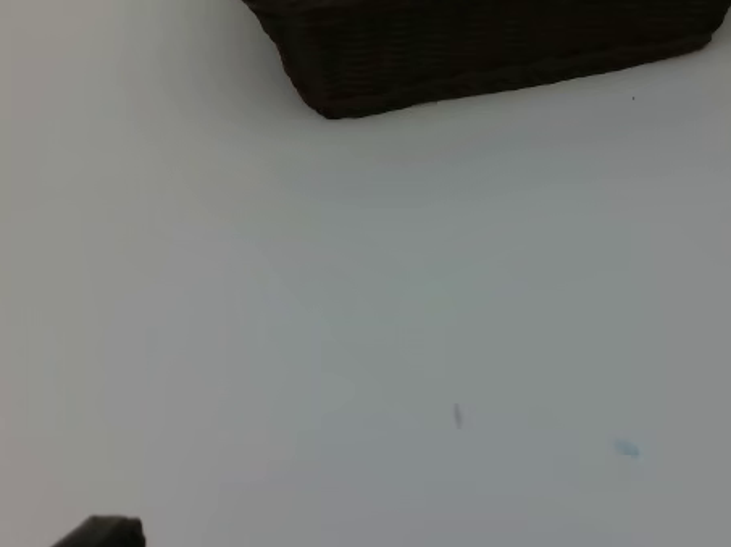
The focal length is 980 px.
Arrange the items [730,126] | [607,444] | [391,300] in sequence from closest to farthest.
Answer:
[607,444] < [391,300] < [730,126]

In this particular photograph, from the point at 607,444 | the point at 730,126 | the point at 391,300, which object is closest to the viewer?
the point at 607,444

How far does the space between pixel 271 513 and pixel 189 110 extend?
244mm

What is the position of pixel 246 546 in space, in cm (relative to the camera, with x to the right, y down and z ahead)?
(-4.8, 10.9, 39.4)

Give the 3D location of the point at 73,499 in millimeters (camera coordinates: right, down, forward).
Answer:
(-120, 93, 412)

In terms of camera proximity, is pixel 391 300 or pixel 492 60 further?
pixel 492 60

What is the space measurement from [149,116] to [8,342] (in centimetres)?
15.0

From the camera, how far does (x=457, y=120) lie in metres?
0.530

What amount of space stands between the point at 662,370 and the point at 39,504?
271mm

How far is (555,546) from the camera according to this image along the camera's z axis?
38.3cm

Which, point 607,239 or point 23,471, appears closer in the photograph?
point 23,471

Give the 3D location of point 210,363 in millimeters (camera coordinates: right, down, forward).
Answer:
(-70, 41, 447)

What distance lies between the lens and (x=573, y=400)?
1.384 ft

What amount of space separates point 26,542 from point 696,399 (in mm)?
285

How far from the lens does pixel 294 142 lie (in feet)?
1.731

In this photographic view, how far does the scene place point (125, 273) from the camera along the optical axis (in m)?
0.481

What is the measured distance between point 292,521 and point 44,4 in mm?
371

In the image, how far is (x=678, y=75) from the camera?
54.0 cm

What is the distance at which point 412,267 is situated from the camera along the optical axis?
18.60 inches

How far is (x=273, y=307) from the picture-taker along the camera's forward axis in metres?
0.464

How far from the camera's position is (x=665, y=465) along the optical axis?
40.0 cm

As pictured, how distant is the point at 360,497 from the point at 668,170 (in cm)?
23.6

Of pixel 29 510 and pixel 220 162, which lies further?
pixel 220 162
